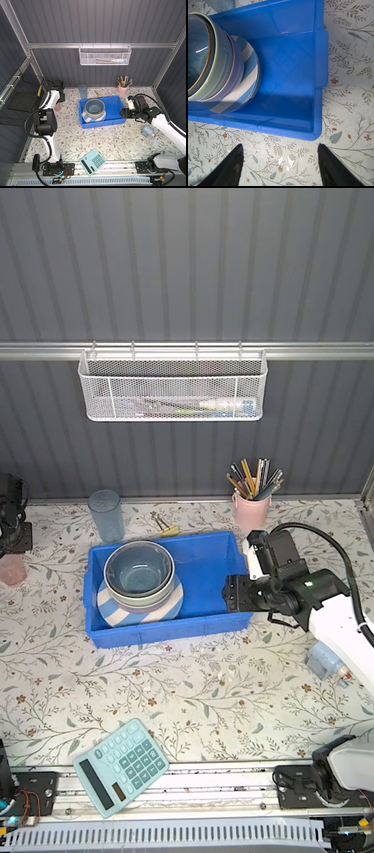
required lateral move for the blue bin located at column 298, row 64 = right
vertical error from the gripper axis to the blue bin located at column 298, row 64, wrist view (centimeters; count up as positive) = +2
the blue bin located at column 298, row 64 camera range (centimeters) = 27
